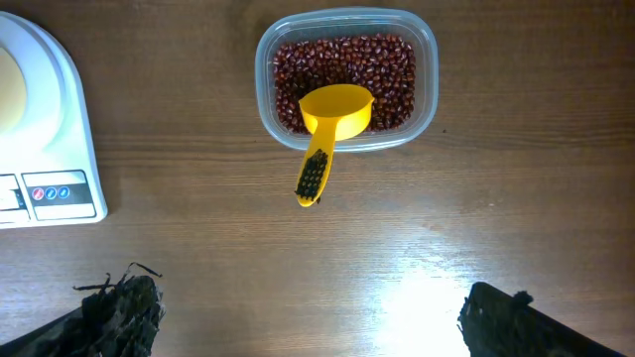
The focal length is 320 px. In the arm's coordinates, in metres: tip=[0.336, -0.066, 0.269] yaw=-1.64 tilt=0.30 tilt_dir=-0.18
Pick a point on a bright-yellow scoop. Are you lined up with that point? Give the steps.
Bright-yellow scoop: pixel (332, 109)
Where the gripper would land: (309, 204)
Gap right in the image ≈ 0.020 m
Gap up in the image ≈ 0.070 m
Image right, in the arm's axes = (cos(yaw), sin(yaw)) = (cos(-1.64), sin(-1.64)) = (-0.069, -0.998)
Image up, in the arm's axes = (-sin(yaw), cos(yaw)) = (0.998, -0.069)
Move = gap right * image right + gap up * image up = 0.020 * (-0.069, -0.998) + 0.070 * (0.998, -0.069) = (0.068, -0.025) m
Goal = tip + move = (0.336, -0.066) + (0.068, -0.025) = (0.404, -0.091) m
Length of the move = sqrt(0.068^2 + (-0.025)^2) = 0.072 m
Lined up (within 0.02 m)? 0.072 >= 0.02, so no
